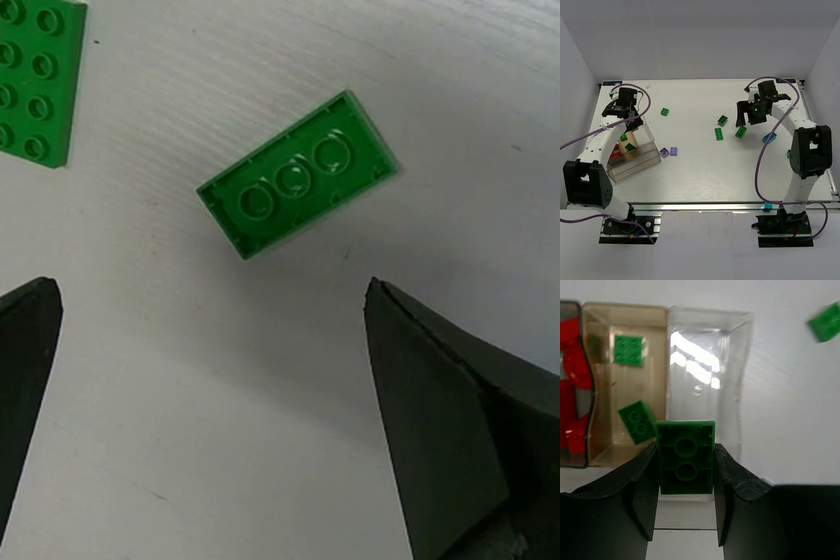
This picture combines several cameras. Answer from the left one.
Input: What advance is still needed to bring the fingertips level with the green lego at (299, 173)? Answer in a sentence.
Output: The forward offset of the green lego at (299, 173) from the gripper's fingertips along the approach axis is 6.5 centimeters.
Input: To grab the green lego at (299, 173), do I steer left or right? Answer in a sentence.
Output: For alignment with the green lego at (299, 173), the direction of travel is right.
